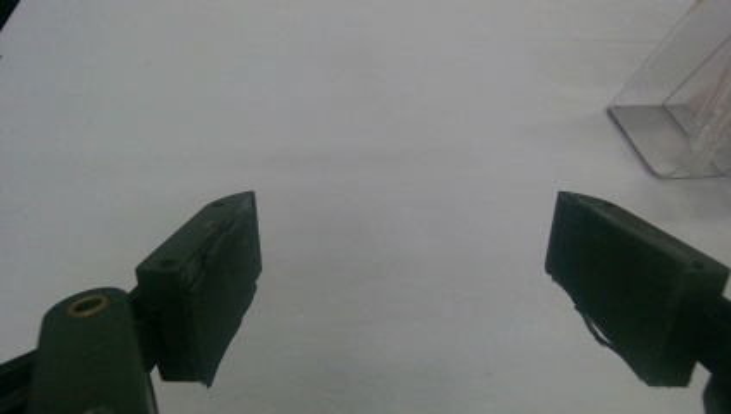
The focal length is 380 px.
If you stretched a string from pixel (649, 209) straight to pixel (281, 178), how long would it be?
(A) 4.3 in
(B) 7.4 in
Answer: B
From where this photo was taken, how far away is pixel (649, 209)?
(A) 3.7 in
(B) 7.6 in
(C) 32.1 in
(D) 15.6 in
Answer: B
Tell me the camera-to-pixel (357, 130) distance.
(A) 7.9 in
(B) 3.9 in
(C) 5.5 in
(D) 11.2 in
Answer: A
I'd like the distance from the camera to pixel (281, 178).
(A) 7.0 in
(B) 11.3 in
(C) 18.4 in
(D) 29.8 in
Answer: A
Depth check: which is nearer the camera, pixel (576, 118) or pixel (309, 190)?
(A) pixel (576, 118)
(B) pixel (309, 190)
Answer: B
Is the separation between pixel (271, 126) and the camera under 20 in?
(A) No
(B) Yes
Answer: B
